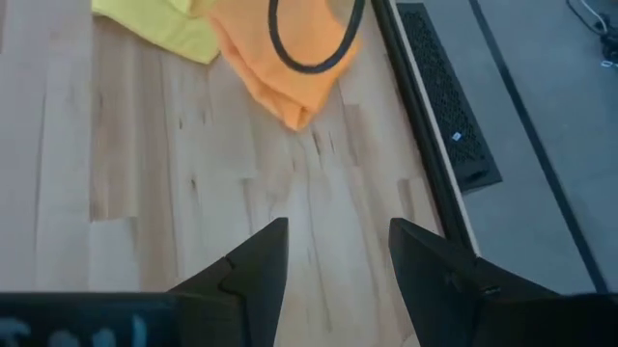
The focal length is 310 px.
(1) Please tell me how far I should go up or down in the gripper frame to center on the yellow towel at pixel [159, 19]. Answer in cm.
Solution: 10 up
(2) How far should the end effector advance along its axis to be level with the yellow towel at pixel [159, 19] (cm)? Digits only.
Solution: 35
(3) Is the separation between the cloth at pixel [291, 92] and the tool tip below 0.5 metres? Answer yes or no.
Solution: yes
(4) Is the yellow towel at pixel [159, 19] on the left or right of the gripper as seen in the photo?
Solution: left
